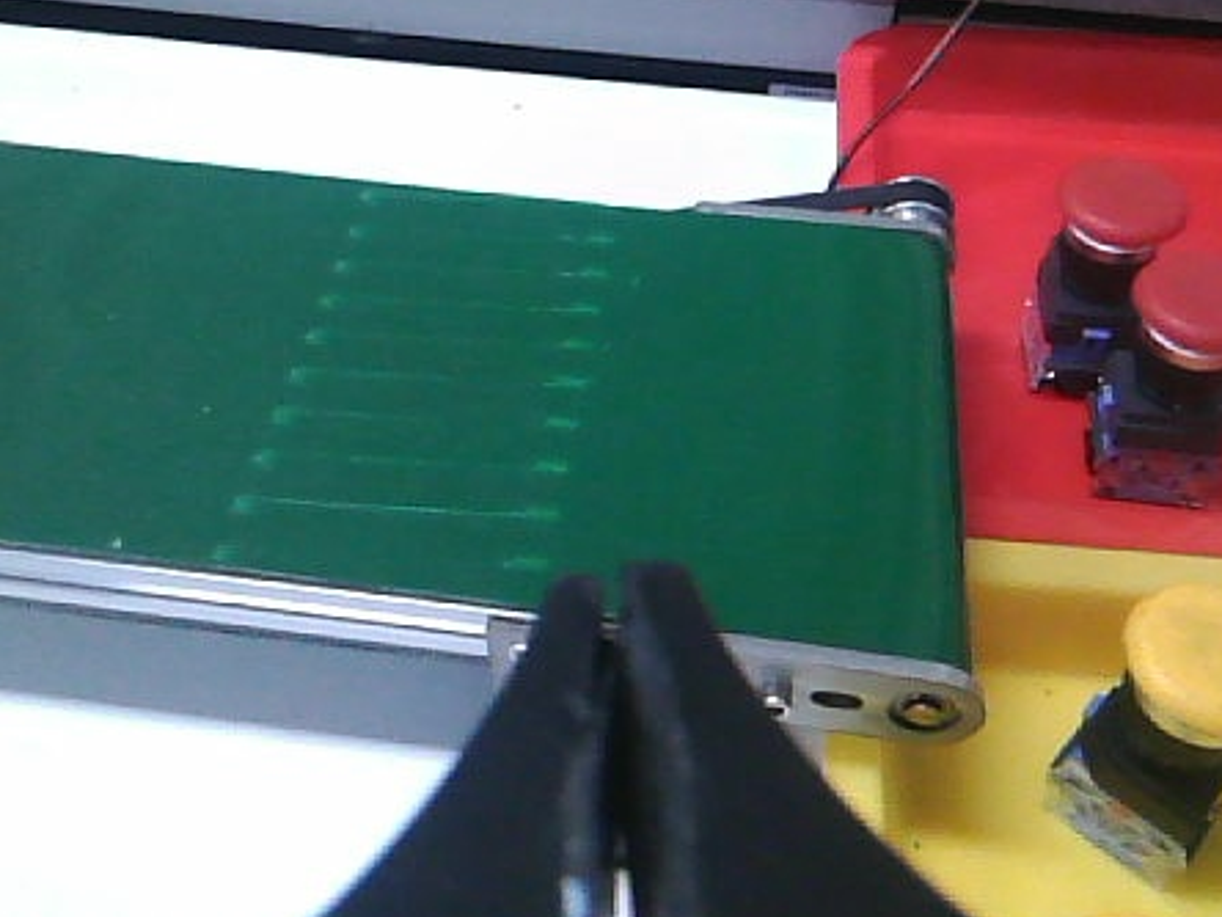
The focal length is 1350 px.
Q: Length of the straight line joining the red button at (x=1124, y=202) and the yellow cap at (x=1215, y=670), in mm? Just the number.
A: 163
Q: the red button at (x=1124, y=202), width
Answer in mm. Just the number.
A: 36
Q: Which one is closer to the lens, the red button at (x=1124, y=202) or the yellow cap at (x=1215, y=670), in this image?
A: yellow cap
